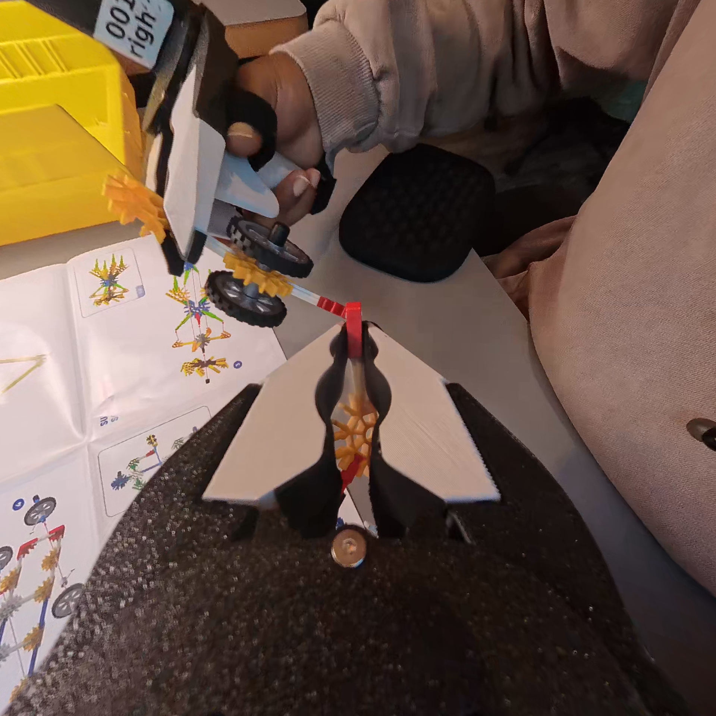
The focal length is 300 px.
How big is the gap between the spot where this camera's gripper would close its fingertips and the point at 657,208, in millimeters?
173

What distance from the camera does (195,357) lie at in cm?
23.9

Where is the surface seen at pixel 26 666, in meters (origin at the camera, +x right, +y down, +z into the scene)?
(-0.174, 0.162, 0.158)

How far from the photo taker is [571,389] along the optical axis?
211 millimetres

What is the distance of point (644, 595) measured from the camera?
174 mm

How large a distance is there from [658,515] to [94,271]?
1.525 feet

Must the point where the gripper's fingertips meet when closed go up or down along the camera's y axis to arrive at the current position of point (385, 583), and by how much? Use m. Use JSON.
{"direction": "down", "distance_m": 0.050}

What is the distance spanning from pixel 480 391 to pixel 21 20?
56.1 centimetres

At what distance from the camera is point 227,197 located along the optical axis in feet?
0.510

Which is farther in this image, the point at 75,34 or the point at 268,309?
the point at 75,34

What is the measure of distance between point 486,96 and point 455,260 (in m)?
0.158

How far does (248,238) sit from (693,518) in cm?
27.5

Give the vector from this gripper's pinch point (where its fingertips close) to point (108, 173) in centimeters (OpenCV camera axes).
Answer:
(-21.7, -14.6, 10.9)

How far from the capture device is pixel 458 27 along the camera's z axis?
234 mm

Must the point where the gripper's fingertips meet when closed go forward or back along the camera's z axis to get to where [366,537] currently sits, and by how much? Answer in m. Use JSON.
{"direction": "back", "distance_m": 0.099}

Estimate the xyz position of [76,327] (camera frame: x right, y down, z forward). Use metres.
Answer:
(-0.234, -0.026, 0.249)

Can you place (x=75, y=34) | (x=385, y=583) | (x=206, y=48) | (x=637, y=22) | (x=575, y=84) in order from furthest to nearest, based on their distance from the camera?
(x=75, y=34) > (x=575, y=84) > (x=637, y=22) > (x=206, y=48) > (x=385, y=583)

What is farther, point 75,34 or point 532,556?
point 75,34

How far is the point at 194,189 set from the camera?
134 mm

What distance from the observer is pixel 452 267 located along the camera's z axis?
0.888 feet

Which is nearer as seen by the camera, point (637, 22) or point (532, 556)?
point (532, 556)

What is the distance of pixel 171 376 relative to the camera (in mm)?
232

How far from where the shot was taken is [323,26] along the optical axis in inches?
8.50

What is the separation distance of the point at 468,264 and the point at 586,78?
177 mm

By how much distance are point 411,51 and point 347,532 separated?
12.59 inches

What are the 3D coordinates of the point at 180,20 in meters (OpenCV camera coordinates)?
(-0.105, -0.199, 0.177)

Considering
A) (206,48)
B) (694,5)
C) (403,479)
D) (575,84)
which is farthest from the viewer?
(575,84)
